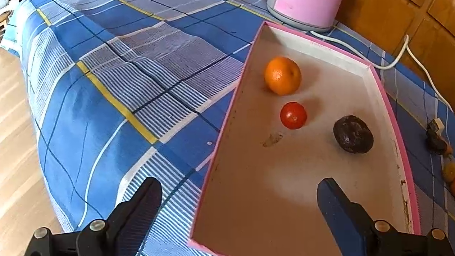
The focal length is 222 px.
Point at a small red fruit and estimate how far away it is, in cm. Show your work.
Location: (293, 115)
Edge pixels: (287, 103), (299, 128)
Size in the image = sqrt((299 - 287)^2 + (128 - 103)^2) = 28 px
Real size ≈ 2.6 cm
Distance = focal length * real size / size in the image = 222 * 2.6 / 28 = 20.6 cm
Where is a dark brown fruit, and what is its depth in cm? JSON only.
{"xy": [353, 134], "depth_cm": 19.3}
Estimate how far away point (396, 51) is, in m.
0.45
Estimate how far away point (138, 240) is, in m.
0.08
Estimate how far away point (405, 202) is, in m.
0.16
